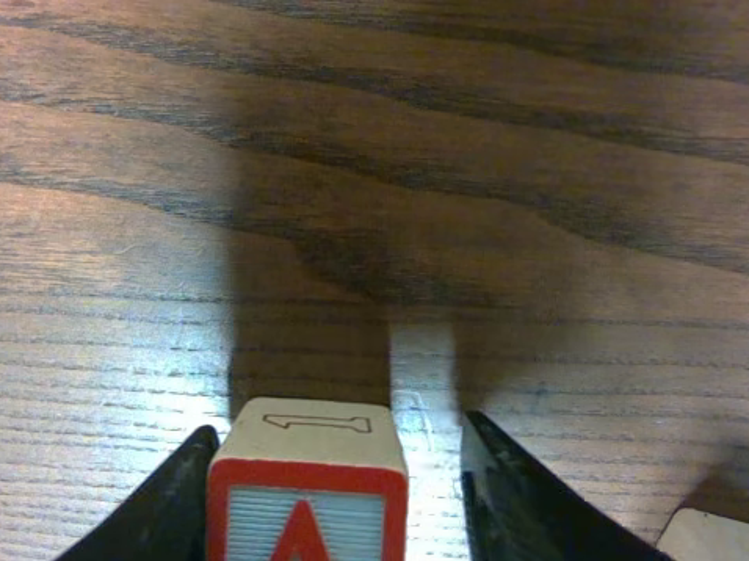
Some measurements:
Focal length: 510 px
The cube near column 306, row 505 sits two centimetres from the gripper's fingertips.
